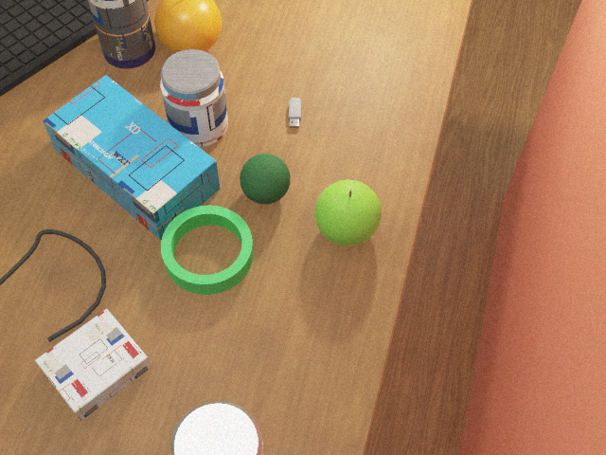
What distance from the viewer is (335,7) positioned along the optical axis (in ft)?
3.573

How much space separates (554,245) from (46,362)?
1.958ft

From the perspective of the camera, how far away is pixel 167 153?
0.890m

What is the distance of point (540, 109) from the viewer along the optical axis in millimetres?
1449

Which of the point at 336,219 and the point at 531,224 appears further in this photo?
the point at 531,224

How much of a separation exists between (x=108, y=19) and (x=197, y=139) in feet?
0.587

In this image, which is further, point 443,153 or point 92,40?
point 443,153

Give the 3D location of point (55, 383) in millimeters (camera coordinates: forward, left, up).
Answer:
(782, 239, -150)

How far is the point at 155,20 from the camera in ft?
3.284

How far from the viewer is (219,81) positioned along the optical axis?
2.955 feet

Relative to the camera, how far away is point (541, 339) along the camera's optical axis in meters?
0.921

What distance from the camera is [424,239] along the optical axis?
164.2 centimetres

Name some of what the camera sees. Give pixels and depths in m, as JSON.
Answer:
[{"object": "box", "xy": [133, 154], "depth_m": 0.888}]

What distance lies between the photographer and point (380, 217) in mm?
867

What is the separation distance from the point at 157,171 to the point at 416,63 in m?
0.374

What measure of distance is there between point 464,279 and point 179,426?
3.118 ft

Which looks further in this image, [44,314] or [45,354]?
[44,314]

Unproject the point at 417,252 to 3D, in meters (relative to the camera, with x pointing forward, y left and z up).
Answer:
(1.626, -0.229, -0.050)
